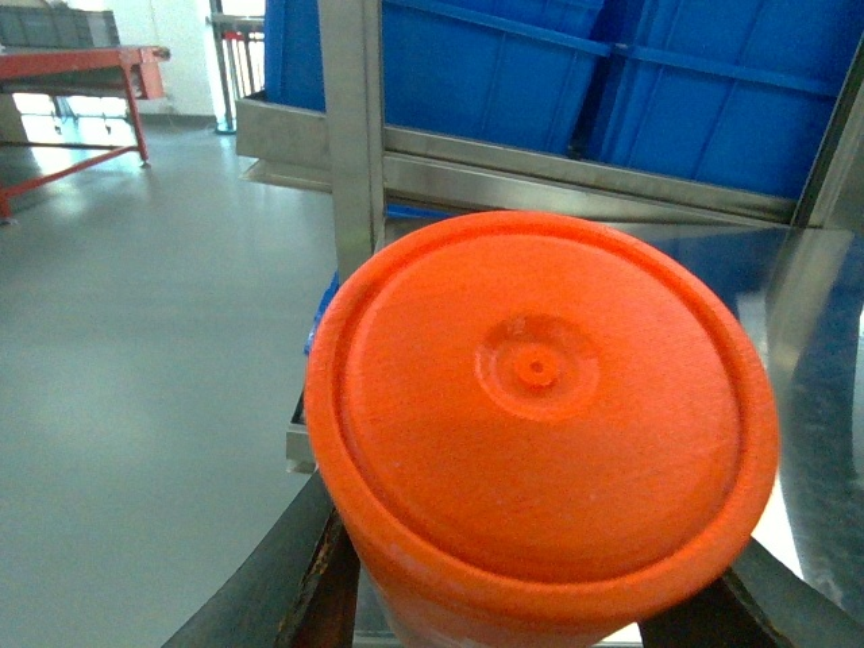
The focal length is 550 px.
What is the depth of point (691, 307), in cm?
6.5
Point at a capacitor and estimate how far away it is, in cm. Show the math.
Pixel: (539, 431)
Edge pixels: (448, 220), (635, 622)
Apparent size = √((635 − 448)² + (622 − 220)²) = 443 px
Physical size ≈ 5.1 cm
Depth = focal length × physical size ÷ apparent size = 550 × 5.1 ÷ 443 = 6.3 cm
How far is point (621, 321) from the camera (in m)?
0.064
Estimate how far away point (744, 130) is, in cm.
73.1
